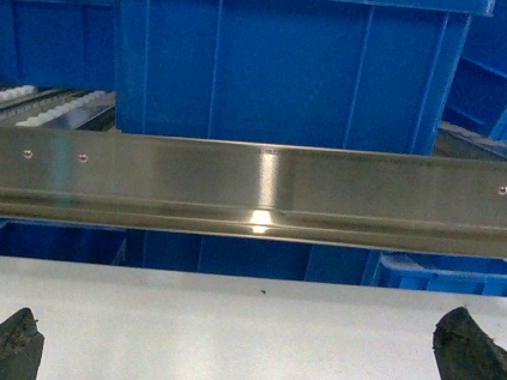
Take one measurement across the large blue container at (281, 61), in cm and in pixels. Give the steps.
Real size ~ 32.0 cm
Opposite edges: (116, 48), (451, 76)
Size in pixels = sqrt((451 - 116)**2 + (76 - 48)**2) = 336 px
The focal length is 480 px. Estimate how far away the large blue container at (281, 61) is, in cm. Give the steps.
Depth = focal length * real size / size in pixels = 480 * 32.0 / 336 = 45.7 cm
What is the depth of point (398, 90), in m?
0.459
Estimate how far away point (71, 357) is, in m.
0.450
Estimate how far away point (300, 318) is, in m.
0.513
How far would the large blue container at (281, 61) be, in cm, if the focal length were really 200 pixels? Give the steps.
Depth = focal length * real size / size in pixels = 200 * 32.0 / 336 = 19.0 cm
